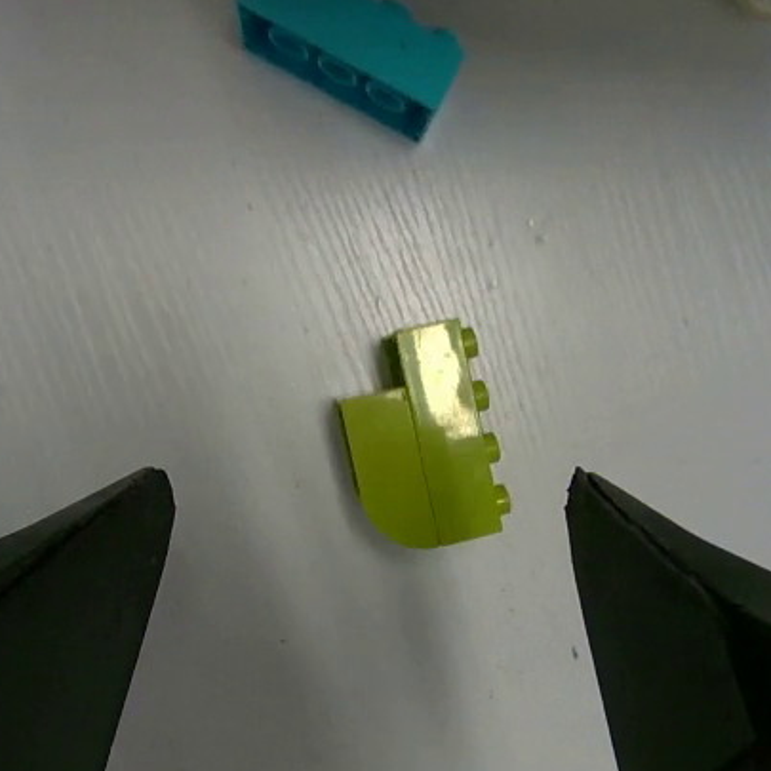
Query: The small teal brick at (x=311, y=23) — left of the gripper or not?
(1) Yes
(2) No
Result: 1
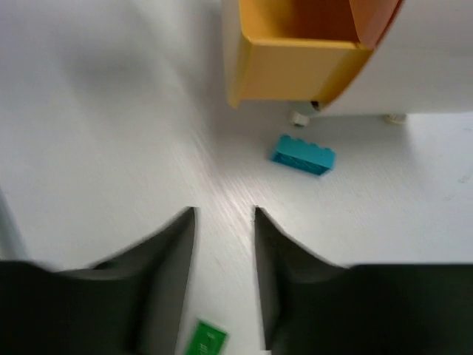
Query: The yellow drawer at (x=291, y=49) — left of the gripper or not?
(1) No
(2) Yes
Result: 1
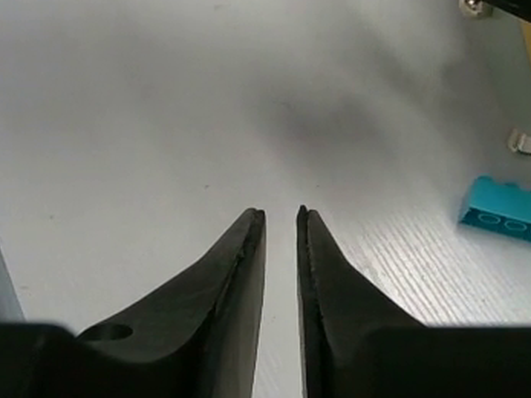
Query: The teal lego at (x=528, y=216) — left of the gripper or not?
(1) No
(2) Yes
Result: 1
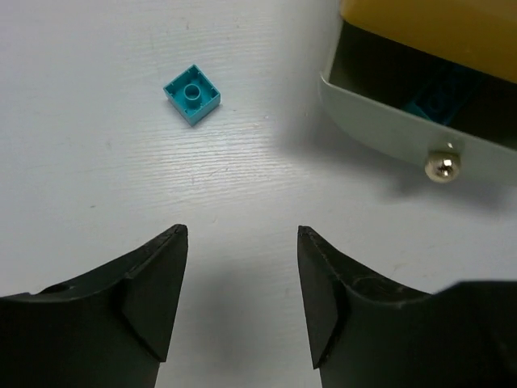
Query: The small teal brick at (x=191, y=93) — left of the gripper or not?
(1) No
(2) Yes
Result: 2
